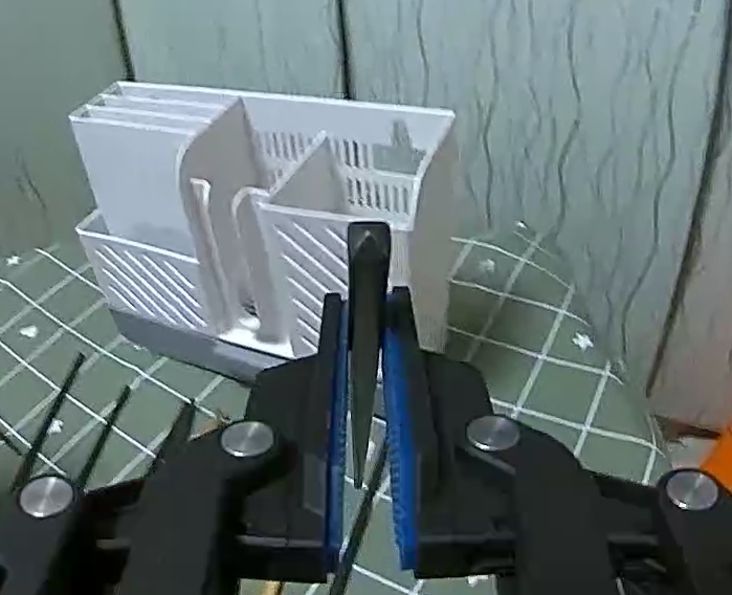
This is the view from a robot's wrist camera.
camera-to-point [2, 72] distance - 0.797 m.
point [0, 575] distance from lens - 0.062 m.
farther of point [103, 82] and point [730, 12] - Point [103, 82].
